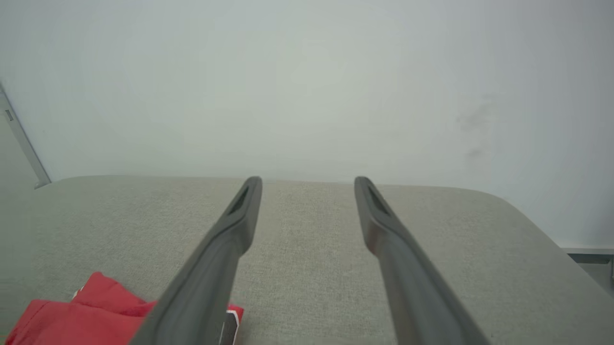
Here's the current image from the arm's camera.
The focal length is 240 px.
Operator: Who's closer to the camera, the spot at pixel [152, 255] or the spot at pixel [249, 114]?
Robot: the spot at pixel [152, 255]
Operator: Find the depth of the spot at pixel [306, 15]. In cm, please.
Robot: 52.3 cm
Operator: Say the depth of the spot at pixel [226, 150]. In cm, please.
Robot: 69.2 cm
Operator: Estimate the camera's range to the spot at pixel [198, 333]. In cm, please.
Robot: 5.2 cm
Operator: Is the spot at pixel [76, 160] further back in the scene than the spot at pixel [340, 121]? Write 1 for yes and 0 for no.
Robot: 1
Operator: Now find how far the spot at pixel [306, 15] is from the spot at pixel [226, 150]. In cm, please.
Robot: 41.3 cm
